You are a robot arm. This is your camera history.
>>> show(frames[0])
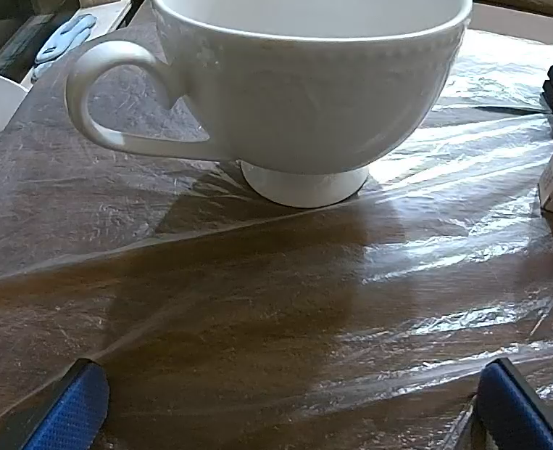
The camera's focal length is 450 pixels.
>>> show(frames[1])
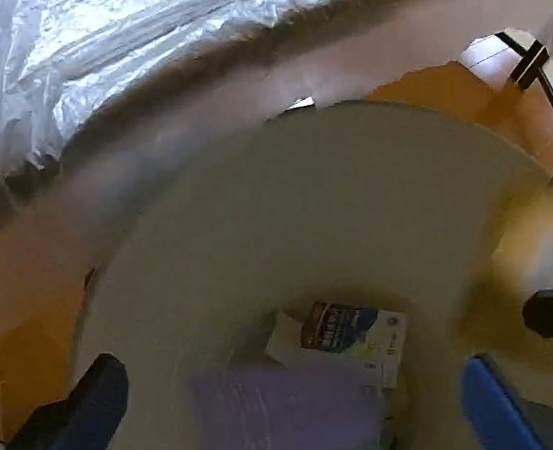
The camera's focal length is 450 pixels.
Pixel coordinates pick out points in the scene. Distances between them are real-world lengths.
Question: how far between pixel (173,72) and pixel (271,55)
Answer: 0.9 inches

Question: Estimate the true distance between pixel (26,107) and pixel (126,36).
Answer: 0.9 inches

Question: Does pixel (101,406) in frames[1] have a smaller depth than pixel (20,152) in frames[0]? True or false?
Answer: true

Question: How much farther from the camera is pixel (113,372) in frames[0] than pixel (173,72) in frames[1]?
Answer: 1.5 inches

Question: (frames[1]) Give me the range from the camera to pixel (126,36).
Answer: 3.0 inches

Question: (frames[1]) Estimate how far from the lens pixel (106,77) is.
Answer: 2.8 inches

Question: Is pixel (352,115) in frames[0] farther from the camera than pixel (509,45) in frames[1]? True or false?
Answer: false

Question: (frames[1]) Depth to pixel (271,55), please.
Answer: 3.4 inches

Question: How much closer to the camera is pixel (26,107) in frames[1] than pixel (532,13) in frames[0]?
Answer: 47.6 inches

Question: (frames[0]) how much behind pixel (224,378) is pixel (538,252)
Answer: 0.9 inches

